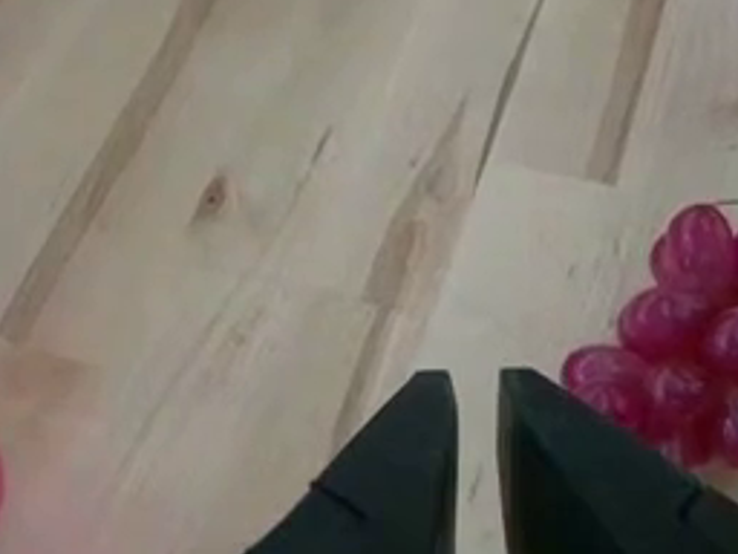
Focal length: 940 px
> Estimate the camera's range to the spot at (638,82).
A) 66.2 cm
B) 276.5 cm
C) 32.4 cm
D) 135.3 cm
C)
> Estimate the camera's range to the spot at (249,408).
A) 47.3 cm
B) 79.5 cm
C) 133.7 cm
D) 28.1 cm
D)
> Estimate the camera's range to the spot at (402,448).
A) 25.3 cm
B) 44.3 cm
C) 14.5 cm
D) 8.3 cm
D)
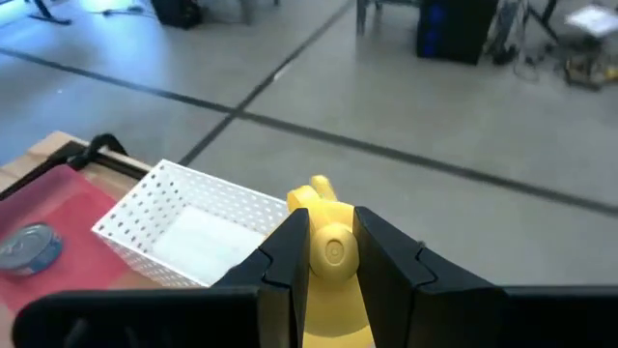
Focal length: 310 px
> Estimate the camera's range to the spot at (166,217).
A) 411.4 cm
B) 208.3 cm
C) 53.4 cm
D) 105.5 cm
C)
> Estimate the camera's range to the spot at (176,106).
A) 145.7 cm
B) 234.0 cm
B)
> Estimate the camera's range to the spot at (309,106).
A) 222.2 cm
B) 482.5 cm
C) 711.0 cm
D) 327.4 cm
A)
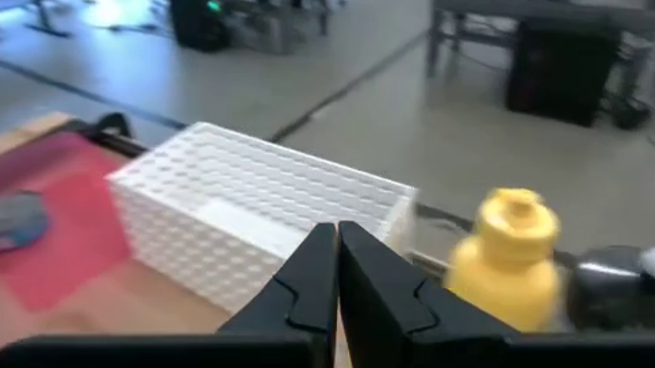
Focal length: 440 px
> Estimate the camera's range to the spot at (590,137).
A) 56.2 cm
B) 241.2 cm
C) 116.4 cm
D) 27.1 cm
B)
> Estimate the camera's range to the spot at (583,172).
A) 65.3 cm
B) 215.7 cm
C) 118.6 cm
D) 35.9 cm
B)
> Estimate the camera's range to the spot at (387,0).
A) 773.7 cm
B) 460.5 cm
B)
